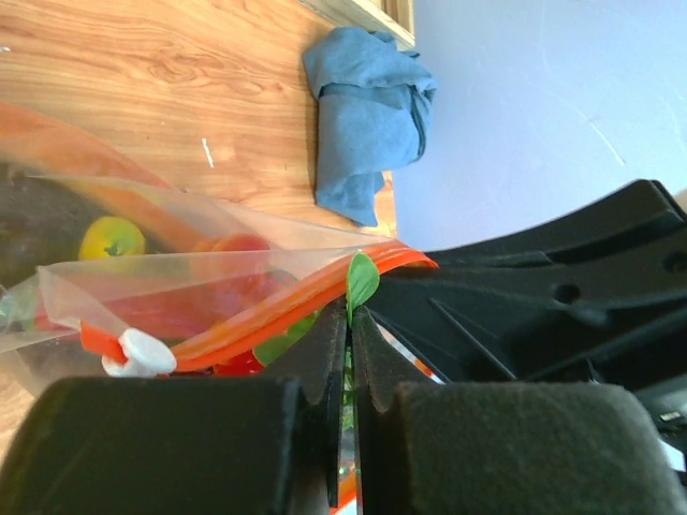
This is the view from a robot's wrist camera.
What is the depth value of the point at (667, 107)? Answer in a sentence.
From where the picture was taken, the point at (667, 107) is about 545 mm away.

From this vantage point, how far off is the red-orange zipper at pixel (268, 317)? Answer in a sentence.
The red-orange zipper at pixel (268, 317) is at a depth of 144 mm.

please estimate depth for the point at (490, 170)
Answer in a sentence.
The distance from the camera to the point at (490, 170) is 672 mm.

How far away does the point at (351, 216) sit from the point where this was shot? Answer in a sentence.
The estimated depth of the point at (351, 216) from the camera is 556 mm.

